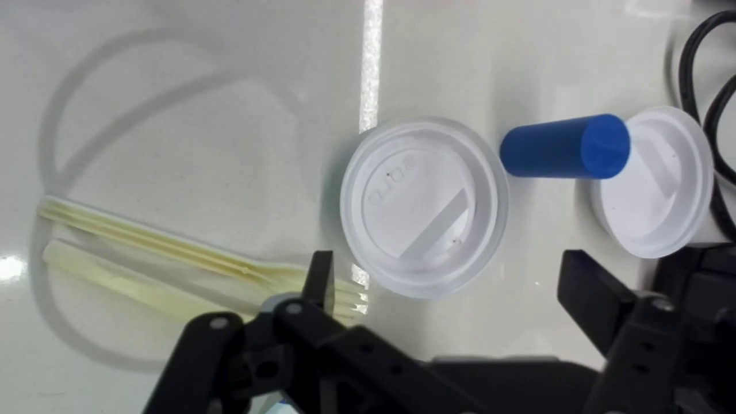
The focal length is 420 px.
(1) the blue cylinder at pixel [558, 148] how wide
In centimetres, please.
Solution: 2.8
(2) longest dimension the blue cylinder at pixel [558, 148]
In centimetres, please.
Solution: 6.5
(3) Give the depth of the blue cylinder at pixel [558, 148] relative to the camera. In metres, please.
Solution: 0.199
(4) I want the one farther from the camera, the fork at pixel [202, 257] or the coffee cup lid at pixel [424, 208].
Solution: coffee cup lid
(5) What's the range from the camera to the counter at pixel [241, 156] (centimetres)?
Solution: 20.1
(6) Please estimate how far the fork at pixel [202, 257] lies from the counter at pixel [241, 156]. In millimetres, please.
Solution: 52
